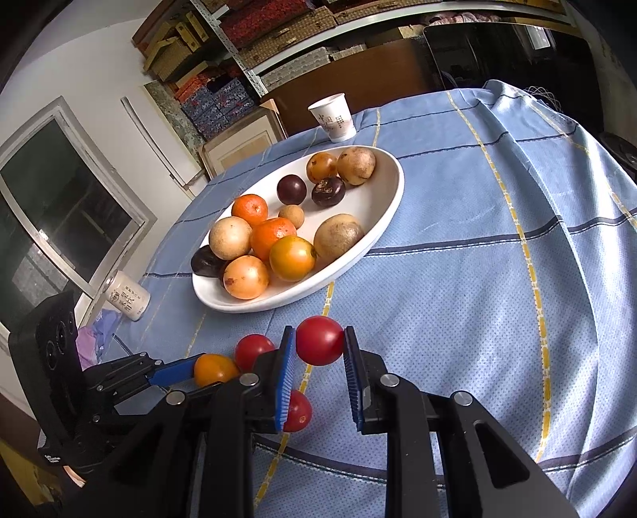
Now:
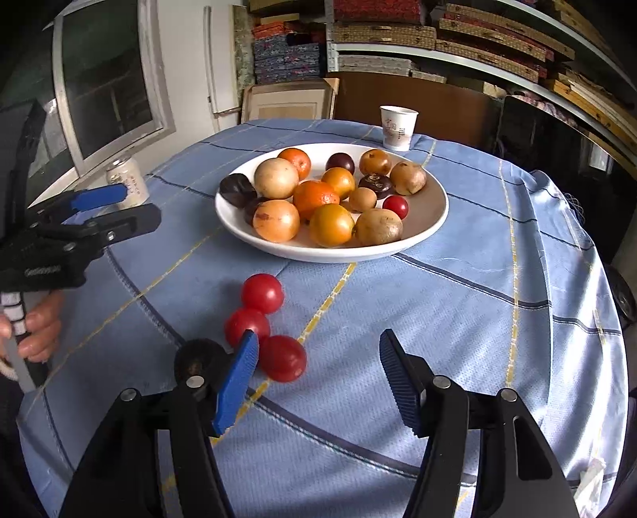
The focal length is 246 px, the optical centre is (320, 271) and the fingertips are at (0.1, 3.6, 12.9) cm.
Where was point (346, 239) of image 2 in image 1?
[310, 264]
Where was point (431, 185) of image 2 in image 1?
[381, 159]
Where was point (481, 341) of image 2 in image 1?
[496, 305]
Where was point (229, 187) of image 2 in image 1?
[199, 264]
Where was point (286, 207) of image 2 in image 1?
[246, 262]
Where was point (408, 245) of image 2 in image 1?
[377, 236]
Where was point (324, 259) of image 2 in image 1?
[301, 294]
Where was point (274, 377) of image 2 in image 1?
[285, 430]
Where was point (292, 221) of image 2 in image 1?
[257, 272]
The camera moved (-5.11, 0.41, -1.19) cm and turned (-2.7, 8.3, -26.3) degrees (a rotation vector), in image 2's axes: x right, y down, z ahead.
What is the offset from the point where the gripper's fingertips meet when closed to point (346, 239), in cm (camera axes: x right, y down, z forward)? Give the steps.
In image 1: (310, 264)
Lens distortion: small
Without the rotation = (310, 264) rotated by (2.7, -8.3, 26.3) degrees = (282, 241)
Parallax in x = 282 - 346 = -64 px
Pixels from centre = 282 - 320 = -38 px
Depth = (focal length * move right - pixels from centre * move ahead) / parallax = (246 * (-5.11) - (-38) * (-1.19)) / (-64) = (-1257.06 - 45.22) / (-64) = -1302.28 / (-64) = 20.3 cm
Right of the camera = (x - centre x) * depth / focal length = (346 - 320) * 20.3 / 246 = 2.1 cm
Down from the camera = (y - centre y) * depth / focal length = (239 - 271) * 20.3 / 246 = -2.6 cm
From the fingertips = (right, down, depth) - fingertips = (2.1, -2.6, 20.3) - (0.1, 3.6, 12.9) = (2.0, -6.2, 7.4) cm
Is that point where the fingertips would close? no
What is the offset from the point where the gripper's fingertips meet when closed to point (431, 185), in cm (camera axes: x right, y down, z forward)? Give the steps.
In image 1: (381, 159)
Lens distortion: too large to triangulate
Depth ~ 25.9 cm
Right of the camera ~ 13.3 cm
Down from the camera ~ -10.3 cm
From the fingertips = (right, down, depth) - fingertips = (13.3, -10.3, 25.9) - (0.1, 3.6, 12.9) = (13.2, -13.9, 13.0) cm
Is that point where the fingertips would close? no
